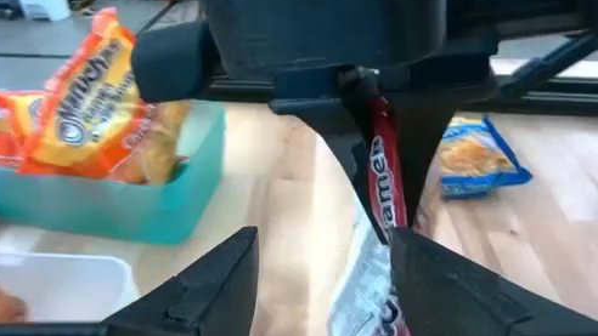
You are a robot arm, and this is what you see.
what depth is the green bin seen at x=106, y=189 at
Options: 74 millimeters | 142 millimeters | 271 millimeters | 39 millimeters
271 millimeters
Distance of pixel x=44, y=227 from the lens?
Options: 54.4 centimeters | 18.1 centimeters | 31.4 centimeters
31.4 centimeters
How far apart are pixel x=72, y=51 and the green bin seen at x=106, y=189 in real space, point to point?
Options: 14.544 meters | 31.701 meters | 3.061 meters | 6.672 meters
3.061 meters
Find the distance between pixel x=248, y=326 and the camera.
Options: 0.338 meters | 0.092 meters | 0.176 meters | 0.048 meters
0.092 meters
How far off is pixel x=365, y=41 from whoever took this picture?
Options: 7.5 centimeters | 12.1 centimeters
7.5 centimeters
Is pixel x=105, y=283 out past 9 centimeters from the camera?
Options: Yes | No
Yes
